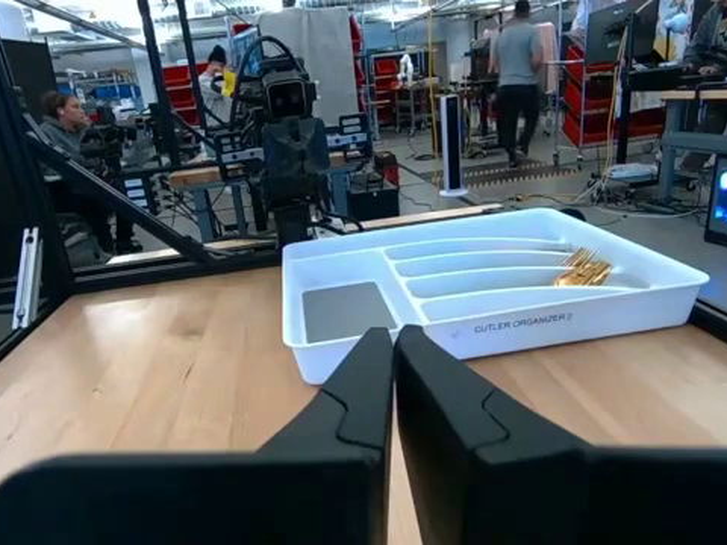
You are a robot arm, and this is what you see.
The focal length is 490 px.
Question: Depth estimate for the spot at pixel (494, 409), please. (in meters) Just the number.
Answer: 0.069

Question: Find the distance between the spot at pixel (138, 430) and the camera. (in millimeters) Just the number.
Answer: 401

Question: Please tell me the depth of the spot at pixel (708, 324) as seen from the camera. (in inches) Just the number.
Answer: 17.9

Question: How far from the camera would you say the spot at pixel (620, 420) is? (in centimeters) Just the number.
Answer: 35.9

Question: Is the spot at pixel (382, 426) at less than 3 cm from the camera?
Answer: no

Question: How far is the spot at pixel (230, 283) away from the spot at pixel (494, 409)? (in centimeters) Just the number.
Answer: 67.3

